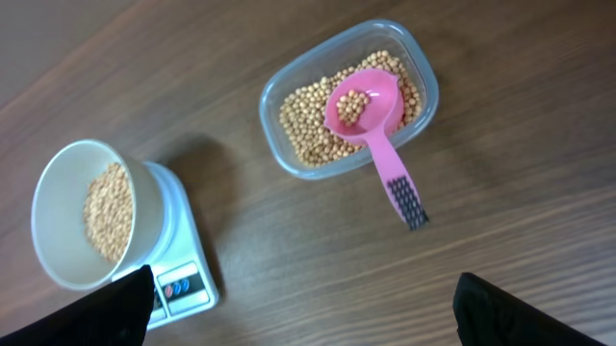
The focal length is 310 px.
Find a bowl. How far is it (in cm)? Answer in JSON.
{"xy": [75, 265], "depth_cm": 37.8}
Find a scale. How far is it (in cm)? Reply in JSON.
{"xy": [185, 287], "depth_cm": 39.3}
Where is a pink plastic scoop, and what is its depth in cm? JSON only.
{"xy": [372, 82], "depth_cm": 30.8}
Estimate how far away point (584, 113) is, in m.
0.28
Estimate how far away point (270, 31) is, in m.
0.41
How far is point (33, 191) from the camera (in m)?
0.54
